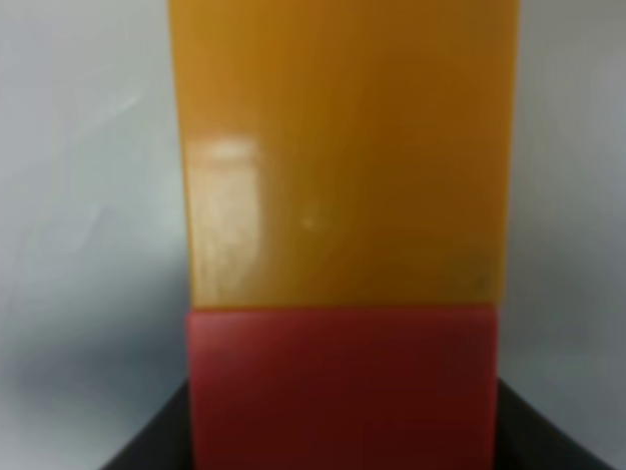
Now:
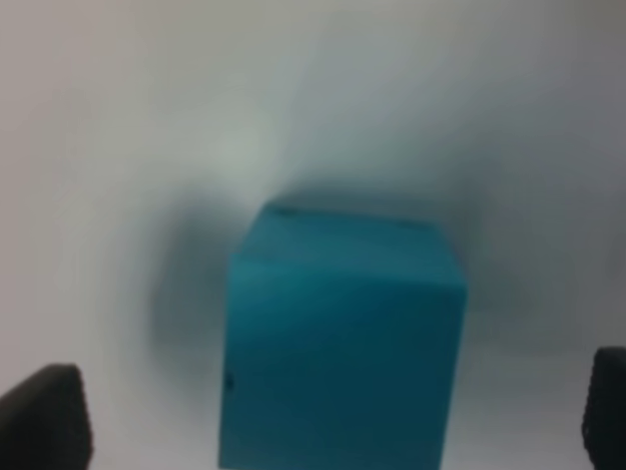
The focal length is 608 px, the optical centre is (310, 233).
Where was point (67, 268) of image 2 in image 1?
out of view
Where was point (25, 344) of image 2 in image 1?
out of view
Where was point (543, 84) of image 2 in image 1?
out of view
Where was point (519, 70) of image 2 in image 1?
out of view
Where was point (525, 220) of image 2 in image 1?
out of view
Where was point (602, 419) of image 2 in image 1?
on the gripper
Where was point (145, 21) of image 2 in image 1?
out of view
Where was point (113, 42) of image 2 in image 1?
out of view
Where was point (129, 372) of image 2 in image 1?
out of view
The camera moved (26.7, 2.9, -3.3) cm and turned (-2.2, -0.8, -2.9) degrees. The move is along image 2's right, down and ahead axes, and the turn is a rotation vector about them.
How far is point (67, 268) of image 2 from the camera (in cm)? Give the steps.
Match in image 1: out of view, so can't triangulate
Estimated depth ≈ 14.0 cm
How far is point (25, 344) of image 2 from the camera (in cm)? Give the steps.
Match in image 1: out of view, so can't triangulate
Estimated depth ≈ 14.5 cm
